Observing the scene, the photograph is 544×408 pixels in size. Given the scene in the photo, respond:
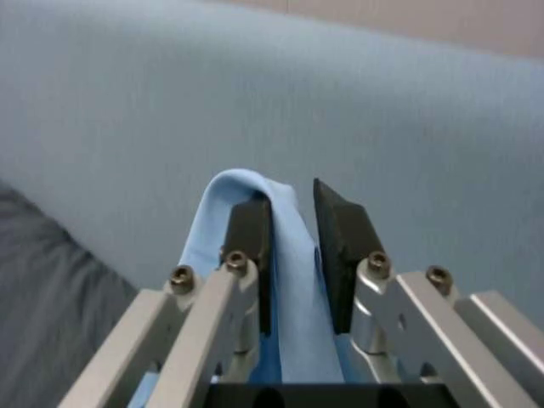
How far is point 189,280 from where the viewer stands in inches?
3.41

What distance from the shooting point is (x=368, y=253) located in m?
0.097

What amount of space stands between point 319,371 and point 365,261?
0.136ft

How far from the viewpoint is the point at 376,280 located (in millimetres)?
88

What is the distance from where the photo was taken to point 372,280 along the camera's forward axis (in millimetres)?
88

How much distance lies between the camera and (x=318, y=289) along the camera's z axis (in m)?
0.116

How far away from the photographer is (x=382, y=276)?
0.089m

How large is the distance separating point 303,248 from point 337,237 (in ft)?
0.061

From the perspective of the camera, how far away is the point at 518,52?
0.956 feet

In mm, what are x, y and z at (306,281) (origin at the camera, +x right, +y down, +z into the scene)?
(16, 24, 115)

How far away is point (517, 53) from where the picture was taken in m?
0.292

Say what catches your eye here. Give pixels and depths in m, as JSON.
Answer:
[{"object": "cloth", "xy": [289, 256], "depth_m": 0.118}]

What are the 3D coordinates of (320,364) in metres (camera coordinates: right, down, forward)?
(0.021, 0.048, 0.112)

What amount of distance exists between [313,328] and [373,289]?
0.114 feet
